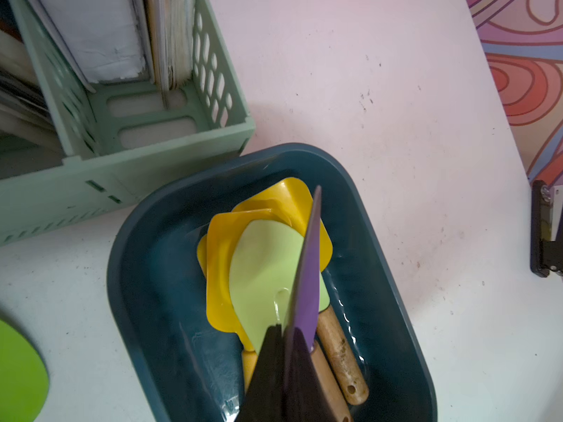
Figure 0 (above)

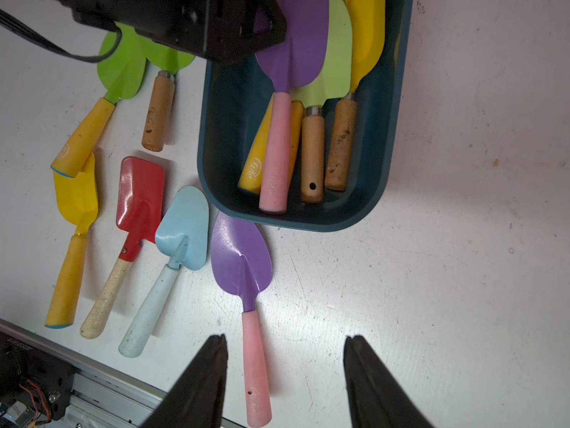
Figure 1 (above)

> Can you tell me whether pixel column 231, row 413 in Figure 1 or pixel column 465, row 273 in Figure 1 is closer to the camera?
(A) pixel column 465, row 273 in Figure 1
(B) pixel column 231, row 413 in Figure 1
A
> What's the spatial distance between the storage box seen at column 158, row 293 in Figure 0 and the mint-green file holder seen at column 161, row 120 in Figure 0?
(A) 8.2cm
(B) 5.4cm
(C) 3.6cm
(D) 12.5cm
D
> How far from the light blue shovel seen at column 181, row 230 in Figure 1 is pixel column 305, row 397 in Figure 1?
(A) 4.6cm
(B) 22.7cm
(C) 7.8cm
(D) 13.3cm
B
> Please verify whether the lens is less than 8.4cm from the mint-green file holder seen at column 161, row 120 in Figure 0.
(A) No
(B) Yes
A
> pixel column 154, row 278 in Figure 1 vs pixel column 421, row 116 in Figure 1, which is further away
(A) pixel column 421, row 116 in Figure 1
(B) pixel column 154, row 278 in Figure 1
B
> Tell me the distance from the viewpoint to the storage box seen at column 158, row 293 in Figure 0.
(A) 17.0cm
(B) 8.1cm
A
